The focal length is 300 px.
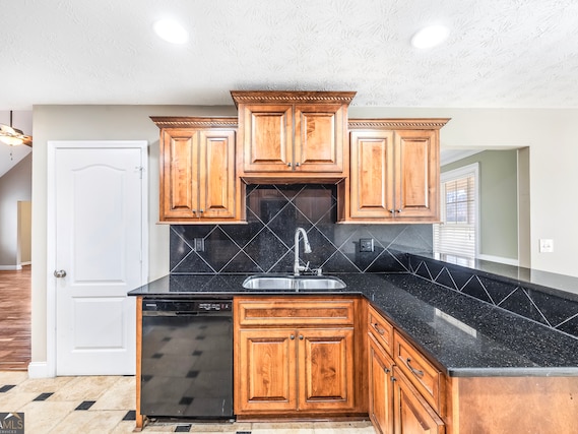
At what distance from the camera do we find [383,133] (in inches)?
92.9

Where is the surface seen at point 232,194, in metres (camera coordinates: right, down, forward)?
(-0.44, -0.17, 2.31)

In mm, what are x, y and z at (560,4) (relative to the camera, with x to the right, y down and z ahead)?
(1318, -1033, 1494)

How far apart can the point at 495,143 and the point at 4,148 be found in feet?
32.3

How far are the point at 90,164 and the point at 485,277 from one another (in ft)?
10.1

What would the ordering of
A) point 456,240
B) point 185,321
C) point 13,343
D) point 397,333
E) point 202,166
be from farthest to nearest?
1. point 456,240
2. point 13,343
3. point 202,166
4. point 185,321
5. point 397,333

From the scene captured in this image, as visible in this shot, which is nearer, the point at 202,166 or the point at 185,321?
the point at 185,321

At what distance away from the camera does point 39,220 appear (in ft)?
8.59

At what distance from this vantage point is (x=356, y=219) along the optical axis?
7.76ft

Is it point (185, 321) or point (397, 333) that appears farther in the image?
point (185, 321)

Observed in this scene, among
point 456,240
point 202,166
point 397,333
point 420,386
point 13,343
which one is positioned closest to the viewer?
point 420,386

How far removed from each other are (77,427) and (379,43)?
10.2 ft

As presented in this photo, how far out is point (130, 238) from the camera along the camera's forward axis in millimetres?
2619

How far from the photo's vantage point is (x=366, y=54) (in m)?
1.92

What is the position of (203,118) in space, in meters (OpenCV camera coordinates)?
(-0.65, -0.74, 2.28)

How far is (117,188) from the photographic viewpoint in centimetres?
262

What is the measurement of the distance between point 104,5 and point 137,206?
1541 mm

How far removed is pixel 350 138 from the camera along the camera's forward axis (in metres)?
2.35

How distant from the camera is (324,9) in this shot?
152 centimetres

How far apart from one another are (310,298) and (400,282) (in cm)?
80

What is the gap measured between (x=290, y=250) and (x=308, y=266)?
8.5 inches

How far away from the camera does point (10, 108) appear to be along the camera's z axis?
272 cm

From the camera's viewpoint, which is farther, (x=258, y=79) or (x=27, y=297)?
(x=27, y=297)
